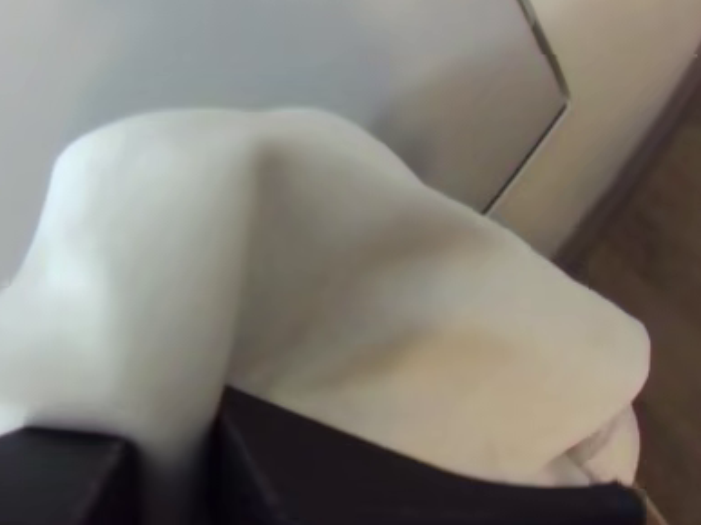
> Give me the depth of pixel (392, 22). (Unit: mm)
~495 millimetres
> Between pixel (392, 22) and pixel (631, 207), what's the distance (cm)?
~82.3 centimetres
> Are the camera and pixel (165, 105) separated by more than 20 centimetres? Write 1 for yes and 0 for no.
1
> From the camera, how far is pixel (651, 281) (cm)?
~107.2 centimetres
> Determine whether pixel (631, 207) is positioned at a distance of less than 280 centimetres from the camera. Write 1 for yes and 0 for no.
1
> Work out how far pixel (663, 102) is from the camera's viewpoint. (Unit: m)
~1.025 metres
